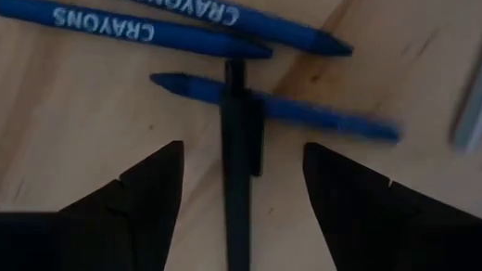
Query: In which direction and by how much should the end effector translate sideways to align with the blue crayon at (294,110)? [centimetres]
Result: 1.5 centimetres to the right
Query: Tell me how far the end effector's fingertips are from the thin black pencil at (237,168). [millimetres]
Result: 5 millimetres
